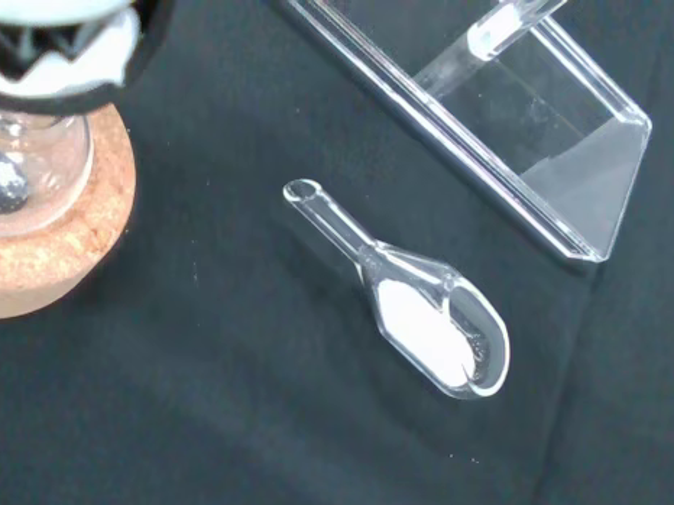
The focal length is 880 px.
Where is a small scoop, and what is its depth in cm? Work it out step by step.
Location: (436, 317)
Edge pixels: (294, 182), (502, 381)
Size in pixels = √((502 − 294)² + (381 − 182)²) = 288 px
Real size ≈ 10.6 cm
Distance from the camera = focal length × real size / size in pixels = 880 × 10.6 / 288 = 32.4 cm
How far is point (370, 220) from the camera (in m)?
0.34
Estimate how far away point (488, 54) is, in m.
0.38
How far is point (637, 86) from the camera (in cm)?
44.9
